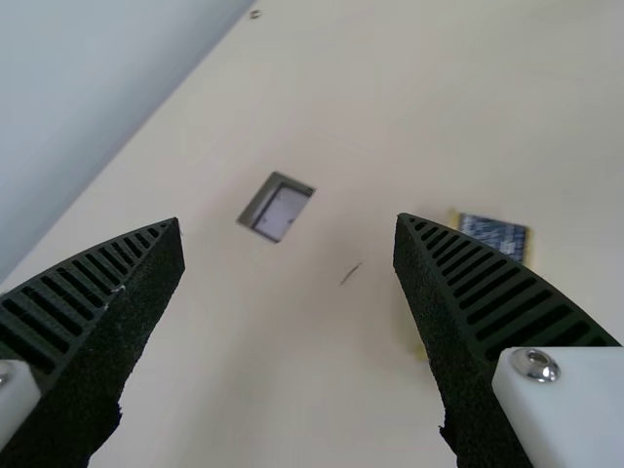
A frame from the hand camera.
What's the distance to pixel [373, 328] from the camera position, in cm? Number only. 27.4
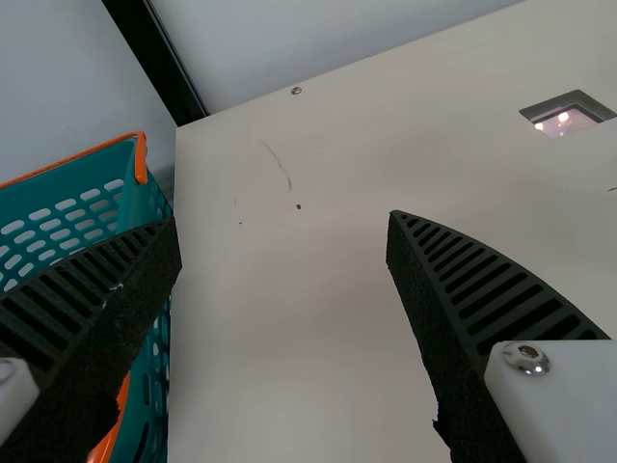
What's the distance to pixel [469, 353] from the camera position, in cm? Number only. 7.6
